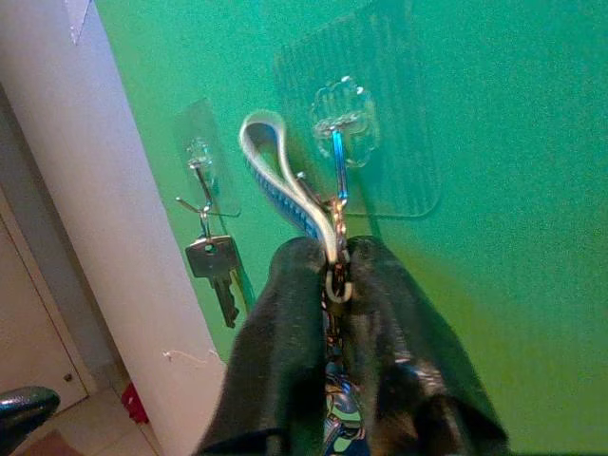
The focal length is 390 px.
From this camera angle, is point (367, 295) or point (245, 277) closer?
point (367, 295)

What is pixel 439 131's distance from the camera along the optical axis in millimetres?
90

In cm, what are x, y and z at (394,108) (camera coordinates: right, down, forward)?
(2.2, -2.9, 9.6)

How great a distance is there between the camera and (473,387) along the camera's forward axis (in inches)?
2.48

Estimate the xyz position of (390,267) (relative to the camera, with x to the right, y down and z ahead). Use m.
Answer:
(0.019, 0.010, 0.086)

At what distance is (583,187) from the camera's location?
7.3cm

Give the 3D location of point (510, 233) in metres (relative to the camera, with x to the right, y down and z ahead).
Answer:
(0.046, 0.002, 0.086)

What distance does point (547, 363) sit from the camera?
9.3cm

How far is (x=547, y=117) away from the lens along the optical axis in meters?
0.073

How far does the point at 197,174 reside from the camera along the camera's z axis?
19.8 cm

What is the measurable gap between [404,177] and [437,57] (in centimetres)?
3.0

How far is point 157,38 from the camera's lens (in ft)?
0.582

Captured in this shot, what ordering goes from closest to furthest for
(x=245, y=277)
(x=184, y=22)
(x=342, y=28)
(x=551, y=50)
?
1. (x=551, y=50)
2. (x=342, y=28)
3. (x=184, y=22)
4. (x=245, y=277)

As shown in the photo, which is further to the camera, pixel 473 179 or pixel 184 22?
pixel 184 22

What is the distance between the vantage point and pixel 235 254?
19.3cm

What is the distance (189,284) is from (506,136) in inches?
10.32

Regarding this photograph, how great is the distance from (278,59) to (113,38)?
164mm

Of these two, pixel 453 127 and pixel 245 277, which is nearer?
pixel 453 127

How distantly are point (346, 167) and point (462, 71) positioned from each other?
0.041 metres

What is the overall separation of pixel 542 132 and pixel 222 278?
6.33 inches

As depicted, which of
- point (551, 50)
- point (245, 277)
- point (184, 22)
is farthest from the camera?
point (245, 277)

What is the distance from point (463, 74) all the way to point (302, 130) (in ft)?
0.173

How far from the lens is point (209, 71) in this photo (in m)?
0.151
